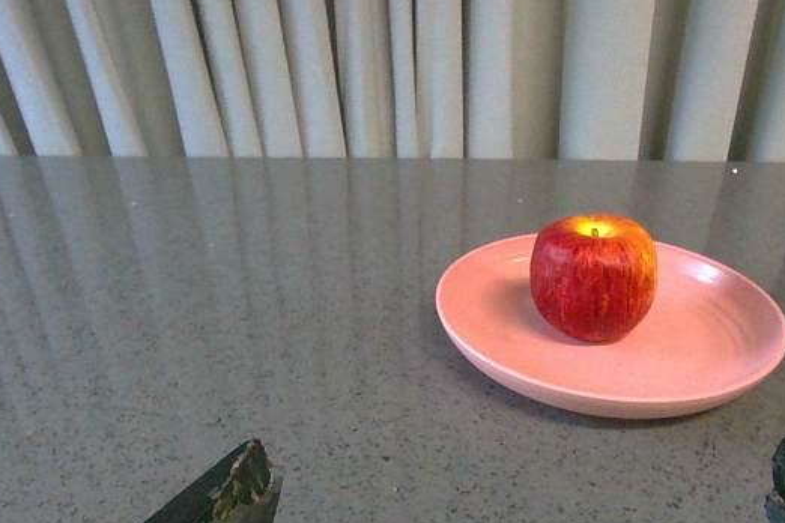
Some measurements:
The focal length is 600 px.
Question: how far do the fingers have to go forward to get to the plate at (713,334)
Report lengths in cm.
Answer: About 22.4 cm, forward only.

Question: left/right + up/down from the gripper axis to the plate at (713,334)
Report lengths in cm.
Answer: You'd move 14.3 cm right and 11.4 cm down.

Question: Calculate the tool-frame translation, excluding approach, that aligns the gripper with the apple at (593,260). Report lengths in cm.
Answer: Move the gripper 6.2 cm right and 5.8 cm down.

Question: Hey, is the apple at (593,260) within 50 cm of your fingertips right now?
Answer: Yep.

